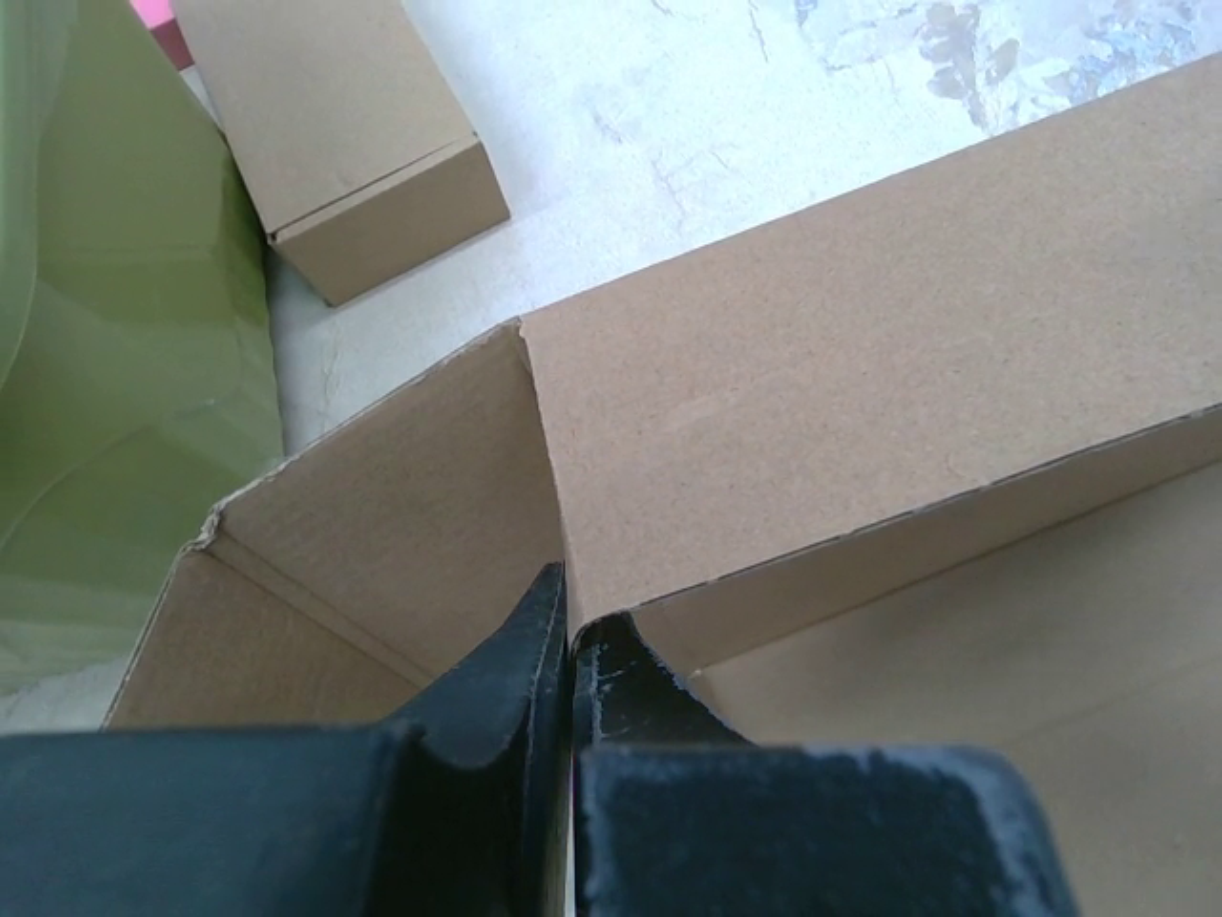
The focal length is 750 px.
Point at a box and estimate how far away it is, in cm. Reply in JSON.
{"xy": [358, 151], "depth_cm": 29.5}
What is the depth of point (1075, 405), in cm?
9.9
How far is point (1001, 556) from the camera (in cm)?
27.0
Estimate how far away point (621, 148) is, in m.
0.346
